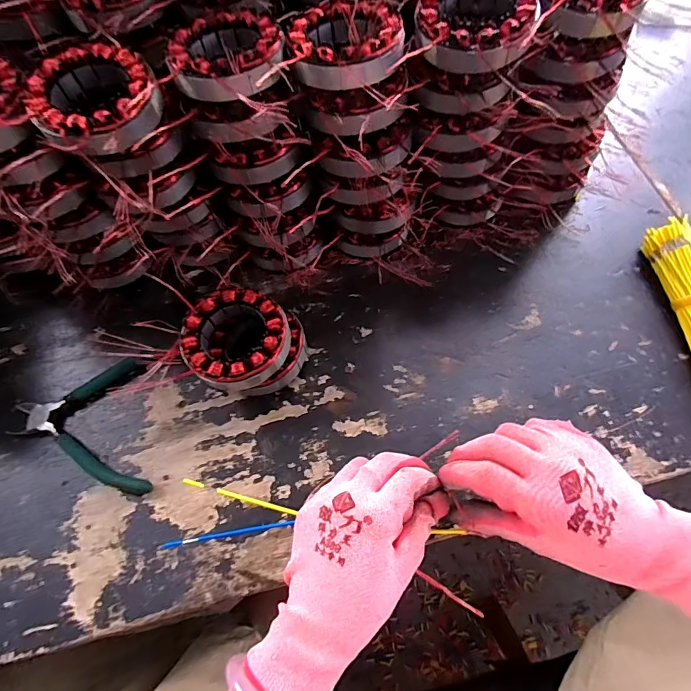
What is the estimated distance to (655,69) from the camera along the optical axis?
21.23 inches

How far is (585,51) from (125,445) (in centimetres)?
49.6

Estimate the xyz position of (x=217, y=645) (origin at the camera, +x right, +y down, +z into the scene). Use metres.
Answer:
(-0.118, 0.279, 0.383)

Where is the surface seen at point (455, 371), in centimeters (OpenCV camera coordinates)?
(10.2, 2.5, 38.2)

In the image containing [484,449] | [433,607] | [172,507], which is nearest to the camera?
[484,449]

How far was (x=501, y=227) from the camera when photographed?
0.45 meters

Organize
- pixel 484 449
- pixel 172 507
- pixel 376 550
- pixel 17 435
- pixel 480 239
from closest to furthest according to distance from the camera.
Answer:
pixel 376 550 < pixel 484 449 < pixel 172 507 < pixel 17 435 < pixel 480 239

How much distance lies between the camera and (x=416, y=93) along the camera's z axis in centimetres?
35.3

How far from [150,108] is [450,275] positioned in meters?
0.29

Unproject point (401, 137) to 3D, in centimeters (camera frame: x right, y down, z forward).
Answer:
(4.8, -17.4, 36.0)

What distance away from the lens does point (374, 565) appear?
0.778 ft

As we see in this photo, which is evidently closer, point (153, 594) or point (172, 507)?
point (153, 594)

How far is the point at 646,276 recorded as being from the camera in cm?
41.2

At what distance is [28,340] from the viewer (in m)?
0.43

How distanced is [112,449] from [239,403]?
114 mm

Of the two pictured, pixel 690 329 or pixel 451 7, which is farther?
pixel 690 329

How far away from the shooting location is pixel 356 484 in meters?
0.26

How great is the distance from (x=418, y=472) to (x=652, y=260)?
0.33 meters

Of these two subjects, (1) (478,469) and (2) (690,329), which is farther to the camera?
(2) (690,329)

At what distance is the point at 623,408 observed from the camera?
0.35 meters

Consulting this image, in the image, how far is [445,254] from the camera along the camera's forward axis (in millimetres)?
449

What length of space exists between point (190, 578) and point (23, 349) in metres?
0.29

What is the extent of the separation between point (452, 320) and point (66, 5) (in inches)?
16.54
